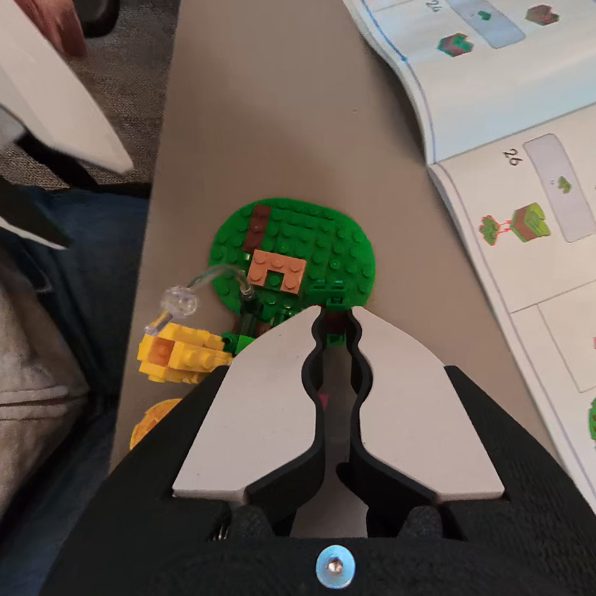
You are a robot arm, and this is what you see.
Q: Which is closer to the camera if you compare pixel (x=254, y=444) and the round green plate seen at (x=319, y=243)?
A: pixel (x=254, y=444)
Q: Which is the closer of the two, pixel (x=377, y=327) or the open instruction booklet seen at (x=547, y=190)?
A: pixel (x=377, y=327)
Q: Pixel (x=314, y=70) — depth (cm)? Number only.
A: 19.6
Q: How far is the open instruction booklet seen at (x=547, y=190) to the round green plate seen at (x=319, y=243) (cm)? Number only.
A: 11.5
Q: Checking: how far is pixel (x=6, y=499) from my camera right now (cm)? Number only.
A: 22.3
